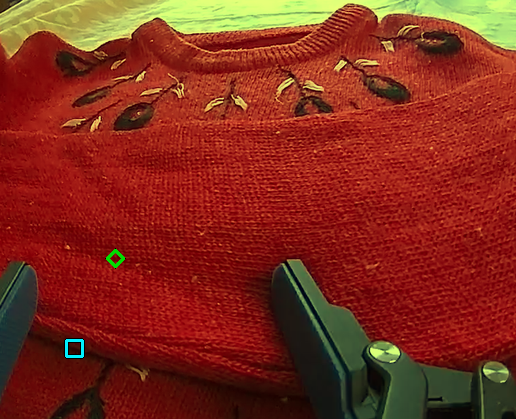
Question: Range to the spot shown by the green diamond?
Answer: The spot shown by the green diamond sits 13.7 cm from the camera.

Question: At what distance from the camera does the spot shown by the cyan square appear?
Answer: In camera coordinates, the spot shown by the cyan square has a depth of 11.8 cm.

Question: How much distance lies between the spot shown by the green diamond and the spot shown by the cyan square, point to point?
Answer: The spot shown by the green diamond and the spot shown by the cyan square are 3.4 cm apart.

